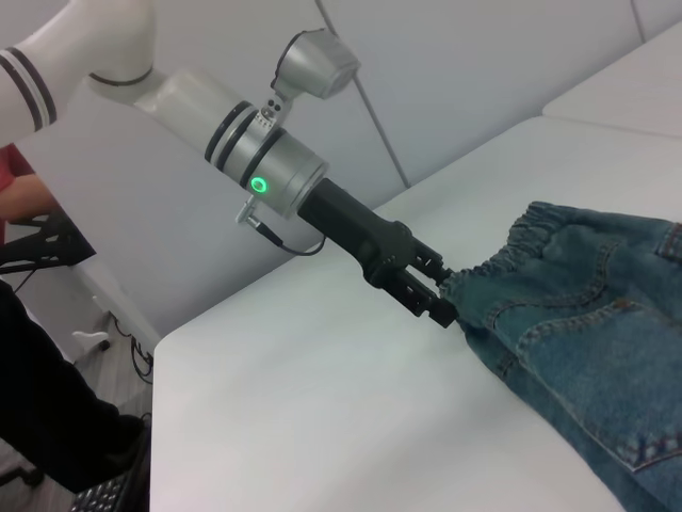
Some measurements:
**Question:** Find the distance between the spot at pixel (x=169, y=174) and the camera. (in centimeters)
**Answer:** About 77.6 cm.

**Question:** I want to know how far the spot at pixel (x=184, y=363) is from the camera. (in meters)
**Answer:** About 0.743 m.

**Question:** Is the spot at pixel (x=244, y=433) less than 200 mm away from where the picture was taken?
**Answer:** No.

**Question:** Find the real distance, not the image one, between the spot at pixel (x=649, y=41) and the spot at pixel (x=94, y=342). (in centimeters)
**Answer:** About 295.9 cm.

